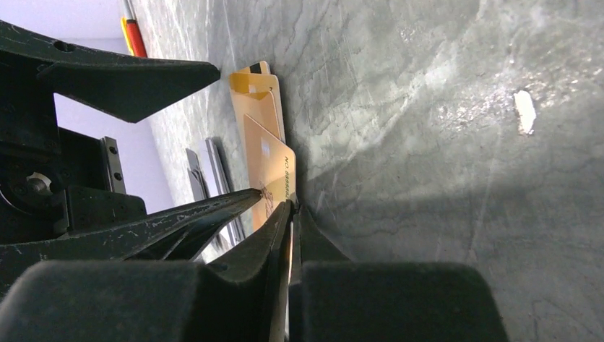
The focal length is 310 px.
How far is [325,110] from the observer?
0.376ft

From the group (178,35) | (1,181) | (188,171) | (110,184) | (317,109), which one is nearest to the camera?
(317,109)

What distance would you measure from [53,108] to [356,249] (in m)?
0.181

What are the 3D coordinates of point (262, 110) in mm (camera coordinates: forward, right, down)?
(150, -19, -29)

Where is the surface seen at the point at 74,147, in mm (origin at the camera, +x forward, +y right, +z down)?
(196, -142, -15)

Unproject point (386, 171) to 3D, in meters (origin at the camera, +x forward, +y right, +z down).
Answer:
(0.096, 0.026, 0.000)

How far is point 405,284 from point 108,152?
225mm

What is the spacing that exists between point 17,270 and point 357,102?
0.135 metres

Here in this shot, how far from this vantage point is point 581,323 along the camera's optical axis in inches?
2.35

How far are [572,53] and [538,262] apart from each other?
1.60 inches

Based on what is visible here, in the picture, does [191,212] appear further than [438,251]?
Yes

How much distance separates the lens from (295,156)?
0.136 metres

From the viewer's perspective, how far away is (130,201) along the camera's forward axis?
196 mm

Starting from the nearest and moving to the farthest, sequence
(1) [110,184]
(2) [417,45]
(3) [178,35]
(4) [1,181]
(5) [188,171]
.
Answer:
(2) [417,45] < (4) [1,181] < (1) [110,184] < (3) [178,35] < (5) [188,171]

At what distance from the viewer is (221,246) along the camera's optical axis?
0.370m

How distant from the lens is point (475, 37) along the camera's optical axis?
0.205 feet

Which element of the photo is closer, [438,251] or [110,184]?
[438,251]

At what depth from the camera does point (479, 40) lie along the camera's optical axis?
6.2 centimetres

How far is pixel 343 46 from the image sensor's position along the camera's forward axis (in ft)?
0.319

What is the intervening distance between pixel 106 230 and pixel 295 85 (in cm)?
10.3

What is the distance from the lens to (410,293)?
0.031 m

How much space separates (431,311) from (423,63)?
6.2 cm
